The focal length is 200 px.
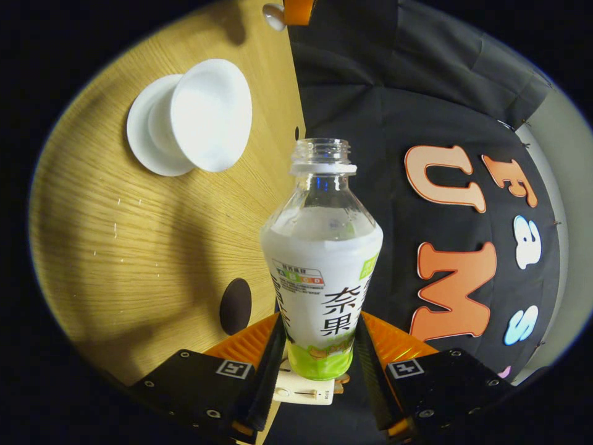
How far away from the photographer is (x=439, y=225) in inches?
17.81

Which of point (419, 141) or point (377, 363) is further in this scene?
point (419, 141)

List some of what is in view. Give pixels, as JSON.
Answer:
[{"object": "water bottle", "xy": [322, 259]}]

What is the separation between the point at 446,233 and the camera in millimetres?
442

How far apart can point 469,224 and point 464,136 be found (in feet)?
1.08

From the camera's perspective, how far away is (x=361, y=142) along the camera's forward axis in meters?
0.55

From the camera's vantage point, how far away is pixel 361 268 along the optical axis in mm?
75

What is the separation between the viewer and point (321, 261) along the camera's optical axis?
0.07 meters

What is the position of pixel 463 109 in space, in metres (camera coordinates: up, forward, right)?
(0.461, 0.388, 0.560)

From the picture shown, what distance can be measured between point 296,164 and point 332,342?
0.11 metres

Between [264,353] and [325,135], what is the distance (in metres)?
0.65

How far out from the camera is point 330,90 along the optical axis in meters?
0.56

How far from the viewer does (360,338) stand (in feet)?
0.33

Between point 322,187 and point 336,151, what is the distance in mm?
19

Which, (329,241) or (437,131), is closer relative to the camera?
(329,241)

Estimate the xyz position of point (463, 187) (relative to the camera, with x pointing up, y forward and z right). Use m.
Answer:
(0.125, 0.429, 0.493)

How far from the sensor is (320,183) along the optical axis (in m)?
0.08

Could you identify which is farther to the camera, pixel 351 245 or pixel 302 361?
pixel 302 361
